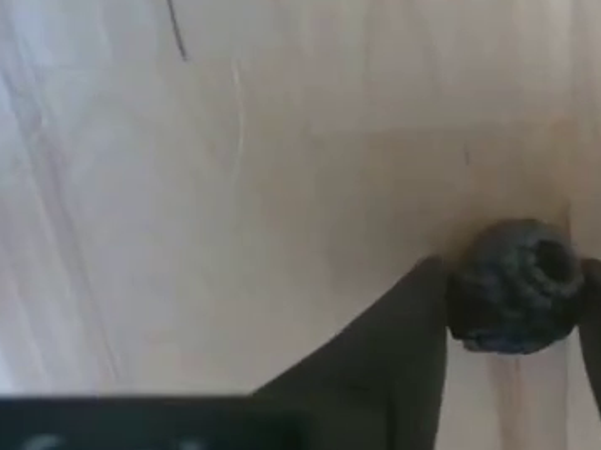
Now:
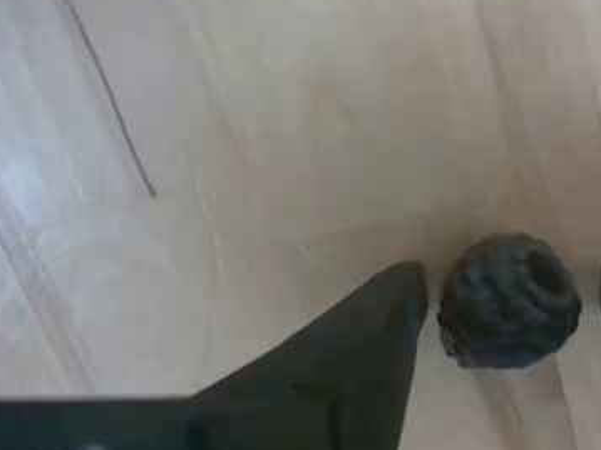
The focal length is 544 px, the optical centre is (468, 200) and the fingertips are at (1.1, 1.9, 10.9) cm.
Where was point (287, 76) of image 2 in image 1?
out of view
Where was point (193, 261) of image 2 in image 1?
[214, 139]
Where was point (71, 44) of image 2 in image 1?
out of view
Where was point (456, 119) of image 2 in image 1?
[524, 35]
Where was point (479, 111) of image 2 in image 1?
[549, 31]
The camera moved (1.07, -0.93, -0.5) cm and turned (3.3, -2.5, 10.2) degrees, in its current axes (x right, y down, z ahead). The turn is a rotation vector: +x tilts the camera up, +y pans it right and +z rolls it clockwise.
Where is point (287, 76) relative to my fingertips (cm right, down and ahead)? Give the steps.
Match in image 1: out of view, so can't triangulate
Depth by eye ≈ 9.3 cm
Right of the camera = (x - centre x) · depth / focal length = (287 - 468) · 9.3 / 544 = -3.1 cm
Down from the camera = (y - centre y) · depth / focal length = (76 - 200) · 9.3 / 544 = -2.1 cm
From the fingertips = (right, down, depth) - fingertips = (-3.1, -2.1, 9.3) - (1.1, 1.9, 10.9) = (-4.2, -4.0, -1.6) cm
Would closing now pinch that exact spot? no
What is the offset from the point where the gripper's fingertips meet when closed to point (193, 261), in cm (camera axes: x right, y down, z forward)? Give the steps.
Match in image 1: (214, 139)
Lens distortion: small
With the camera's turn undone = (214, 139) rotated by (-3.3, 2.5, -10.2) degrees = (239, 214)
Parallax in y = 214 - 261 = -47 px
Pixels from centre = 214 - 200 = 14 px
Depth = (focal length · move down - pixels from centre · move ahead) / parallax = (544 · (-0.93) - 14 · (-0.5)) / (-47) = (-505.92 - (-7)) / (-47) = -498.92 / (-47) = 10.6 cm
Right of the camera = (x - centre x) · depth / focal length = (193 - 468) · 10.6 / 544 = -5.4 cm
Down from the camera = (y - centre y) · depth / focal length = (261 - 200) · 10.6 / 544 = 1.2 cm
From the fingertips = (right, down, depth) - fingertips = (-5.4, 1.2, 10.6) - (1.1, 1.9, 10.9) = (-6.5, -0.7, -0.3) cm
Would closing now pinch that exact spot? no
